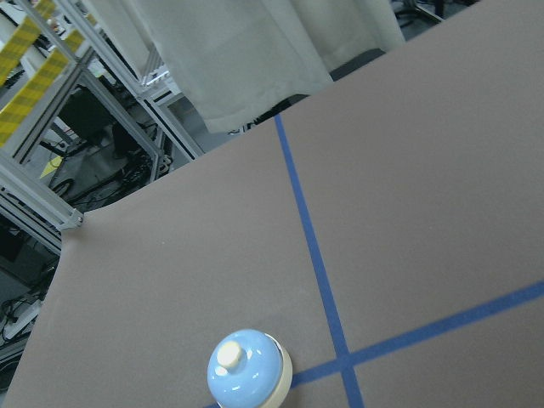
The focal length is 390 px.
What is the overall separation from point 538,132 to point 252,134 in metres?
0.376

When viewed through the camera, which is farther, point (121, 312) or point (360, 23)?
point (360, 23)

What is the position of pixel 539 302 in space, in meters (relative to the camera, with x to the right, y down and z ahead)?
(0.178, 0.064, 0.261)

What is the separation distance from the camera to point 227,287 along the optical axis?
41.6 centimetres

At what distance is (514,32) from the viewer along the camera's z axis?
1.516 ft

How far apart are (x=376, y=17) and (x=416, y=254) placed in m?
0.889

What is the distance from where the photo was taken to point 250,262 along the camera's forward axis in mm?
425

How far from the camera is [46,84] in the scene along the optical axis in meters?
1.890

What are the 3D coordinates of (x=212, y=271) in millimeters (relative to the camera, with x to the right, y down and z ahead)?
(-67, 74, 445)

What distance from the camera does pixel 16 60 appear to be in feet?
5.790

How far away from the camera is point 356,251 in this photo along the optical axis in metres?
0.365

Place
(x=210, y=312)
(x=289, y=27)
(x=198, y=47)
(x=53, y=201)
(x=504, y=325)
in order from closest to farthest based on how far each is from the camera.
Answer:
(x=504, y=325) < (x=210, y=312) < (x=53, y=201) < (x=289, y=27) < (x=198, y=47)

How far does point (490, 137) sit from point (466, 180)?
0.058 meters

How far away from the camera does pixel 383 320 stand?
0.307 metres

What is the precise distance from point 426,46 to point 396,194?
26.8 centimetres

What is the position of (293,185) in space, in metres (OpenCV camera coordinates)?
(0.026, -0.024, 0.477)

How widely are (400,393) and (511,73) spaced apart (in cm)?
35.3

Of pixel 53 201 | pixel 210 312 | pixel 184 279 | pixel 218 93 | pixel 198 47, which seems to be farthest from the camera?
pixel 218 93

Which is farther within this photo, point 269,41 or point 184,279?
point 269,41

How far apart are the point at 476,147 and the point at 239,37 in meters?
0.876

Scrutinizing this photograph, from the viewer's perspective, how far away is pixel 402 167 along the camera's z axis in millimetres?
407

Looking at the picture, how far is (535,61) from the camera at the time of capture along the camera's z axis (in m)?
0.413

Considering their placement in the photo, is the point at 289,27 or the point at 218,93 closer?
the point at 289,27
